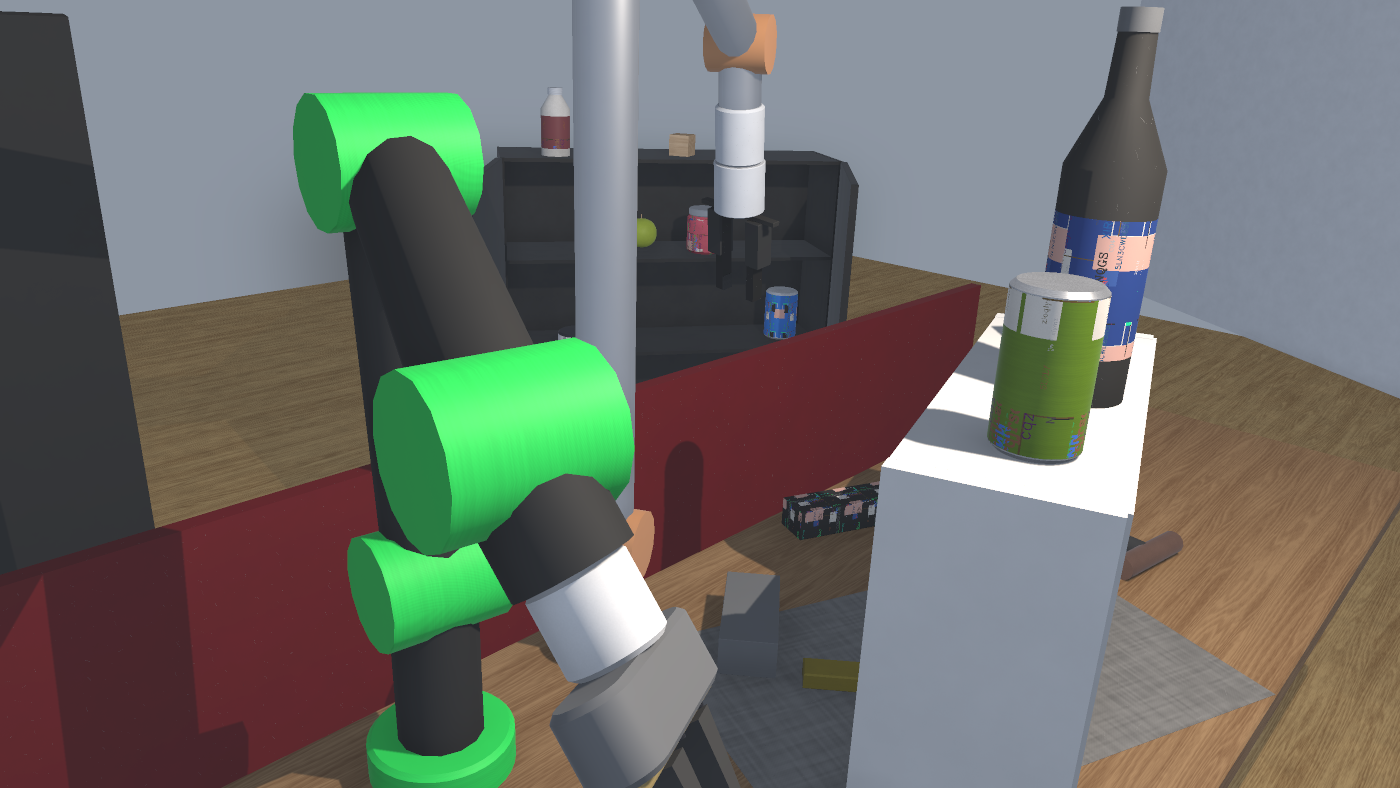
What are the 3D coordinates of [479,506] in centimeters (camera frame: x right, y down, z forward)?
(-9.5, 4.9, 42.7)

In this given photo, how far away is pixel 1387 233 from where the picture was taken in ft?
13.25

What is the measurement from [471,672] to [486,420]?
38.0cm

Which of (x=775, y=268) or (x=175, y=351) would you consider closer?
(x=775, y=268)

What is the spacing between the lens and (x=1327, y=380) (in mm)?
4207

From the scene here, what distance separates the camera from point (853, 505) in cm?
117.8

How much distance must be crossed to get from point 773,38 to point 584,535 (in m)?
0.85

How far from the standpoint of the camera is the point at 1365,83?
4.11m

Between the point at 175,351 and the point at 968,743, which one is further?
the point at 175,351

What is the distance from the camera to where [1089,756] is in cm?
82.5

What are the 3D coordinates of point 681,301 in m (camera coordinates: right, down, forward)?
(-0.044, -0.219, 2.337)

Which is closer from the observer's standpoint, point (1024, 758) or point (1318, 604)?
point (1024, 758)

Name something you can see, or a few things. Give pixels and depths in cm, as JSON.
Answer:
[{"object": "can", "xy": [1047, 366], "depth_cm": 65.7}, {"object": "block", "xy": [749, 625], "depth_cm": 92.3}]

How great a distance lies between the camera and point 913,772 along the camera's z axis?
730mm

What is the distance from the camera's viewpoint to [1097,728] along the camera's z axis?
86.0cm

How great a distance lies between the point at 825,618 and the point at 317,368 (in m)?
3.31

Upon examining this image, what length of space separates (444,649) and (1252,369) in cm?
445.0

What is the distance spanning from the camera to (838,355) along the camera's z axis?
1526 mm
